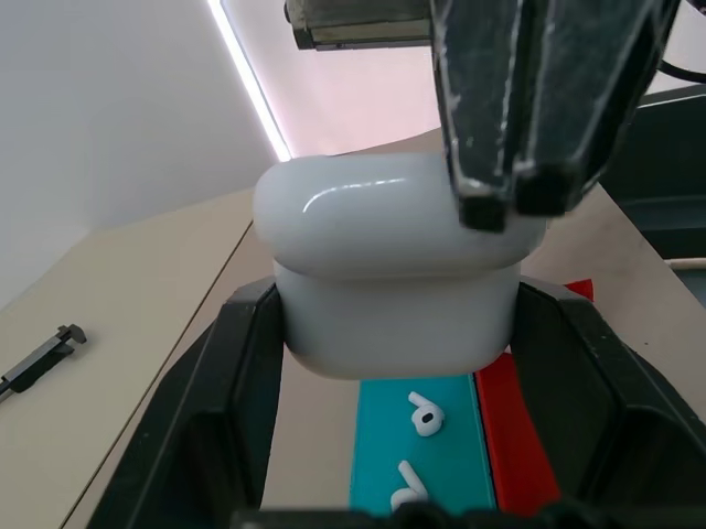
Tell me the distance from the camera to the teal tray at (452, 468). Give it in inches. 8 inches
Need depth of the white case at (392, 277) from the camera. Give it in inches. 3 inches
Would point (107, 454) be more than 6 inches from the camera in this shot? Yes
